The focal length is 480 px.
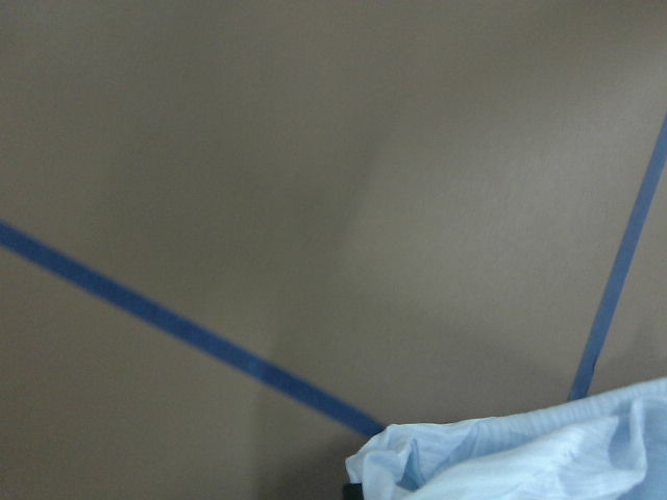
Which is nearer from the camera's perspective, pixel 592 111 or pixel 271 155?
pixel 271 155

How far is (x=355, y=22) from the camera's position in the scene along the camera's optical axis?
271 mm

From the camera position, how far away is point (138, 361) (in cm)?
22.5

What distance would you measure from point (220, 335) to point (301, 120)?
11.9 cm

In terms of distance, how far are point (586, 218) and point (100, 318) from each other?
0.863ft

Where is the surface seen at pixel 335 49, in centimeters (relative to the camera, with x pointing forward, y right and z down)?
(26.6, 0.1, -11.2)

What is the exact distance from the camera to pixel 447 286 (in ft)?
0.84

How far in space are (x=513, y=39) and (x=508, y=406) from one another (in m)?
0.21

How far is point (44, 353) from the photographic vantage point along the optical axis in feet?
0.72

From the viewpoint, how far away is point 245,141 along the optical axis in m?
0.25

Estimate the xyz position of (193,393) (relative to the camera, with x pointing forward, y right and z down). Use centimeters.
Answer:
(22.6, -6.6, 6.6)

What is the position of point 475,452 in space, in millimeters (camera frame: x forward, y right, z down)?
(226, 66, 93)

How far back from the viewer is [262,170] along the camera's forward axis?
0.25m

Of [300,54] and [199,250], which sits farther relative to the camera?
[300,54]

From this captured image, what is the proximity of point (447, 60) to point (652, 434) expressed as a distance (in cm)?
22.6

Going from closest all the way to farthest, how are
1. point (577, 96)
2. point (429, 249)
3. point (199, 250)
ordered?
point (199, 250)
point (429, 249)
point (577, 96)

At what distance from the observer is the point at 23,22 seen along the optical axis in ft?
0.79

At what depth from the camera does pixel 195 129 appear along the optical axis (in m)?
0.25

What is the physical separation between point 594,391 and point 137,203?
0.26 meters

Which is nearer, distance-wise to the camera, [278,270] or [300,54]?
[278,270]

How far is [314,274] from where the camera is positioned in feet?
0.80

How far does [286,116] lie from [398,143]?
0.204 ft

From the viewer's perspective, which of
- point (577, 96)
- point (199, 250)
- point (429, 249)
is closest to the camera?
point (199, 250)
